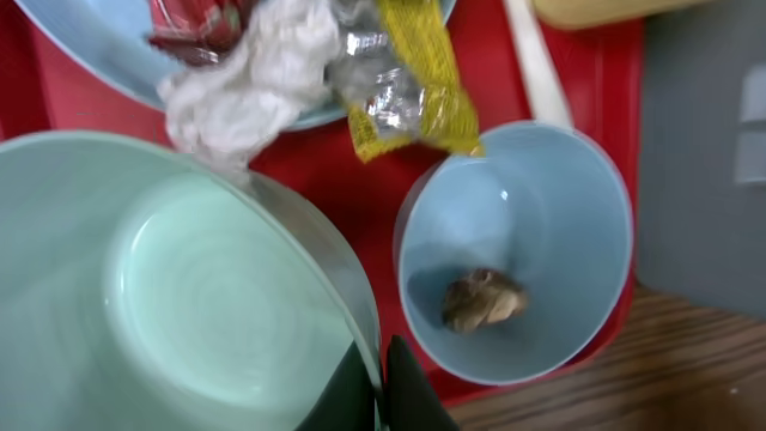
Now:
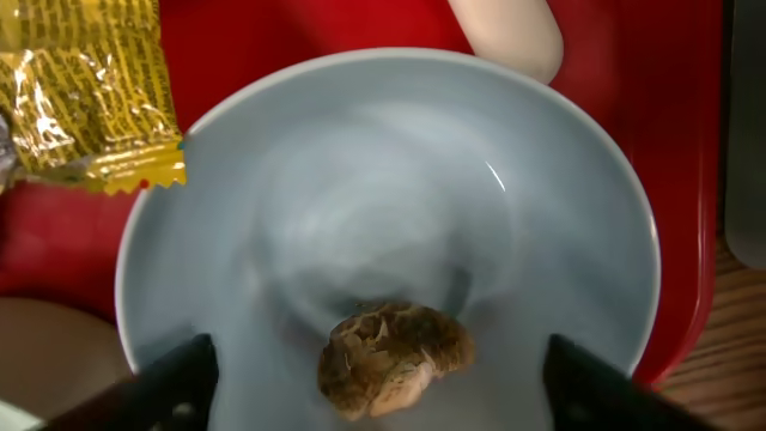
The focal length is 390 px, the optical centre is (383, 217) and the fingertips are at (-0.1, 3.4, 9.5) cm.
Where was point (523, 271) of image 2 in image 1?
[545, 265]
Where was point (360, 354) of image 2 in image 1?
[479, 286]
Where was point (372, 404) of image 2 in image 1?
[490, 312]
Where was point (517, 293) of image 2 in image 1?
[542, 277]
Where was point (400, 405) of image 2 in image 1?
[502, 317]
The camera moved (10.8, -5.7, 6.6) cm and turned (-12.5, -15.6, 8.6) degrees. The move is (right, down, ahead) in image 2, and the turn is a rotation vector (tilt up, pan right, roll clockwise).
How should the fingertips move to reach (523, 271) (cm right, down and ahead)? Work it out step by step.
In image 1: (545, 265)
Lens distortion: small
With the camera's turn undone = (545, 265) rotated by (12.5, 15.6, -8.6) degrees = (690, 142)
Shift in x = 690 - 523 = 167 px
Pixels from centre = 690 - 383 = 307 px
Depth = (focal length × move right - pixels from centre × move ahead) / shift = (390 × 10.8 - 307 × 6.6) / 167 = (4212 - 2026.2) / 167 = 2185.8 / 167 = 13.1 cm
Right of the camera = (x - centre x) × depth / focal length = (523 - 383) × 13.1 / 390 = 4.7 cm
Down from the camera = (y - centre y) × depth / focal length = (271 - 217) × 13.1 / 390 = 1.8 cm
Offset = (right, down, depth) - fingertips = (4.7, 1.8, 13.1) - (-0.1, 3.4, 9.5) = (4.8, -1.6, 3.6) cm
Would the fingertips close on that exact spot? no
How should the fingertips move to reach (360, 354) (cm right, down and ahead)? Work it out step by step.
In image 1: (479, 286)
Lens distortion: small
With the camera's turn undone = (479, 286) rotated by (12.5, 15.6, -8.6) degrees = (605, 178)
Shift in x = 605 - 360 = 245 px
Pixels from centre = 605 - 383 = 222 px
Depth = (focal length × move right - pixels from centre × move ahead) / shift = (390 × 10.8 - 222 × 6.6) / 245 = (4212 - 1465.2) / 245 = 2746.8 / 245 = 11.2 cm
Right of the camera = (x - centre x) × depth / focal length = (360 - 383) × 11.2 / 390 = -0.7 cm
Down from the camera = (y - centre y) × depth / focal length = (354 - 217) × 11.2 / 390 = 3.9 cm
Offset = (right, down, depth) - fingertips = (-0.7, 3.9, 11.2) - (-0.1, 3.4, 9.5) = (-0.6, 0.5, 1.7) cm
Would the fingertips close on that exact spot? maybe
